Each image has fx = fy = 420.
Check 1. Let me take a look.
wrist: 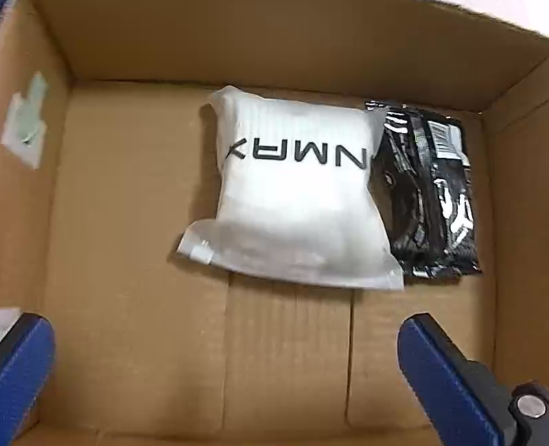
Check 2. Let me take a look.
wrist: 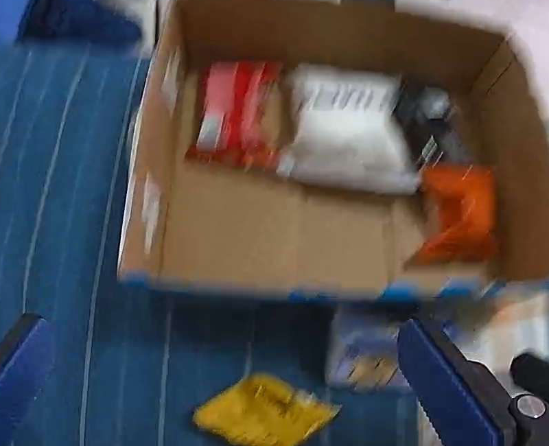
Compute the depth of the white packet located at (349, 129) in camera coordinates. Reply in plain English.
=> That's 33.4 centimetres.
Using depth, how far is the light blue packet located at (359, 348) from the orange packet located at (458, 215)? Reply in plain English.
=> Close to 13.4 centimetres.
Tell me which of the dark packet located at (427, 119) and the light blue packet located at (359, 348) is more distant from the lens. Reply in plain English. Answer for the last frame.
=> Probably the dark packet.
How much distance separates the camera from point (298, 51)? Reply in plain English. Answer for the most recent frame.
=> About 37.0 centimetres from the camera.
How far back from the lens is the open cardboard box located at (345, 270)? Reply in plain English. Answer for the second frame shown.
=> Roughly 34.8 centimetres.
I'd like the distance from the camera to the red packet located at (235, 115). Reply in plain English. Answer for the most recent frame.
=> Looks like 34.9 centimetres.
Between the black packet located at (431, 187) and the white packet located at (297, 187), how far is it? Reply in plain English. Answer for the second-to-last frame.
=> 9.7 centimetres
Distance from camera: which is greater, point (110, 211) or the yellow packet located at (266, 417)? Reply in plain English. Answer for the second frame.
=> point (110, 211)
